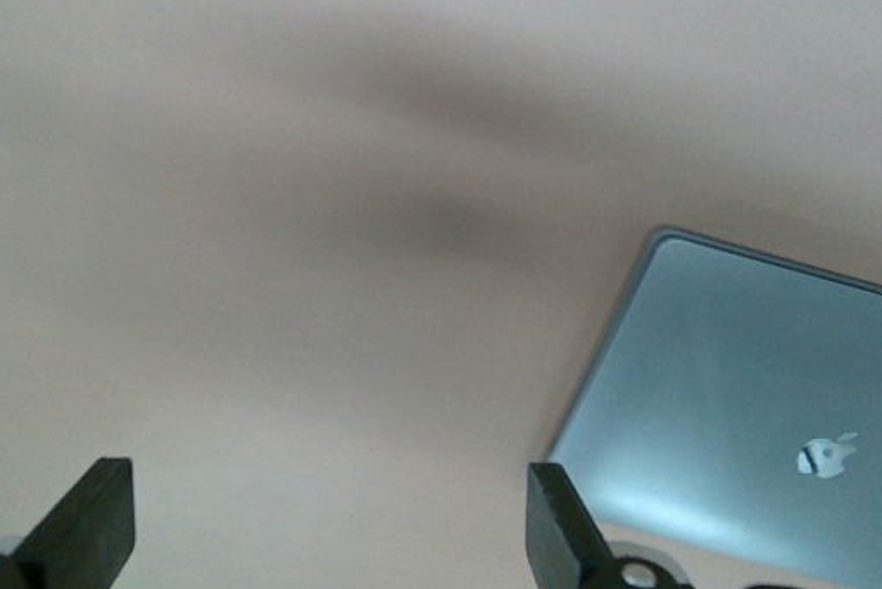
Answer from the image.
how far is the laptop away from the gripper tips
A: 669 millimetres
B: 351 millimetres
B: 351 millimetres
